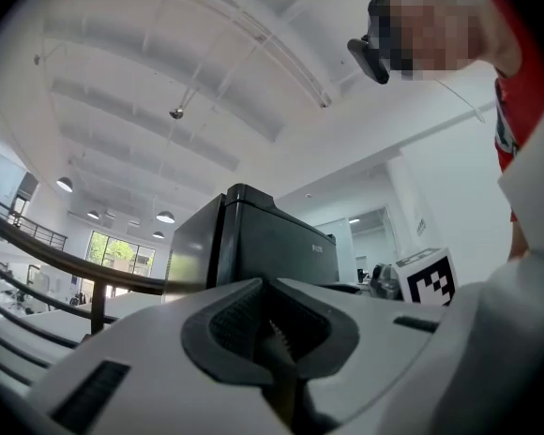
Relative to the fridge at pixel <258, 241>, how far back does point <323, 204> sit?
3.74 m

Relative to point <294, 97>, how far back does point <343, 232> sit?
1.36 m

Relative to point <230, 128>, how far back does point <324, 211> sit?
1.22 m

